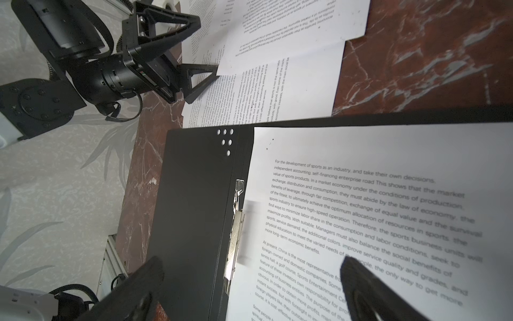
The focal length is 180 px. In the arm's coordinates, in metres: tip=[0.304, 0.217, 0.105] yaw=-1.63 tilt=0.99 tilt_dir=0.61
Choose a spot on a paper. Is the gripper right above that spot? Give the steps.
Paper: pixel (278, 29)
Spot straight below the gripper: (318, 243)
Error right in the image ≈ -0.025 m
Error up in the image ≈ 0.237 m
Image right, in the arm's axes = (cos(yaw), sin(yaw)) = (cos(-1.63), sin(-1.63)) = (-0.059, -0.998)
Image up, in the arm's axes = (-sin(yaw), cos(yaw)) = (0.998, -0.059)
Move = error right · image right + error up · image up = -0.025 · (-0.059, -0.998) + 0.237 · (0.998, -0.059) = (0.238, 0.011) m
Target = tip + move = (0.304, 0.217) + (0.238, 0.011) = (0.542, 0.228) m
Length of the move = √(0.238² + 0.011²) = 0.238 m
Lined up (within 0.02 m)? 0.238 ≥ 0.02, so no
